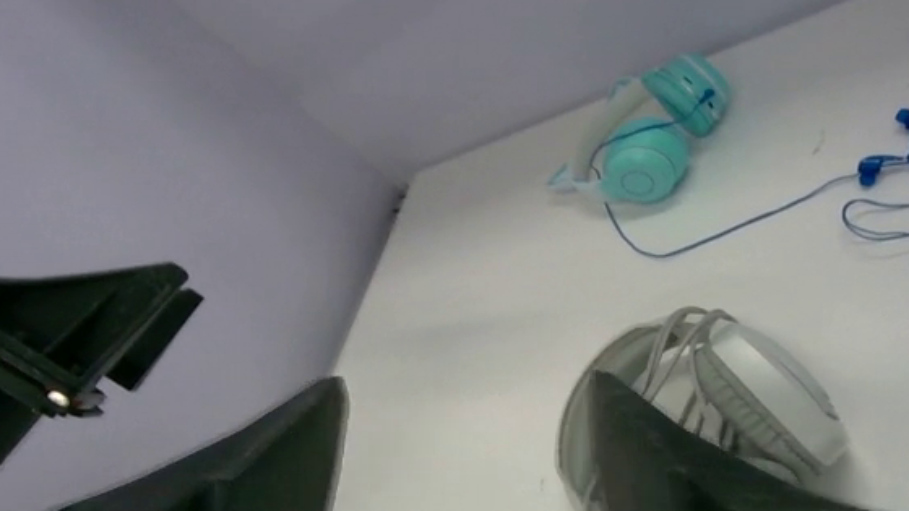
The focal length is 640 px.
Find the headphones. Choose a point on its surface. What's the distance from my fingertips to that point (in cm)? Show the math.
Where the fingertips would meet: pixel (466, 389), depth ≈ 14.9 cm
Headphones: pixel (645, 148), depth ≈ 60.9 cm
Forward = object depth - fingertip depth = 60.9 - 14.9 = 46.0 cm
Right of the fingertips ≈ 15.4 cm
Down from the fingertips ≈ -16.9 cm
Straight-line distance = sqrt(forward^2 + right^2 + down^2) = sqrt(46.0^2 + 15.4^2 + (-16.9)^2) = 51.4 cm
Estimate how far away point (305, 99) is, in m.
1.000
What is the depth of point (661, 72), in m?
0.642
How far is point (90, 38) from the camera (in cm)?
81.5
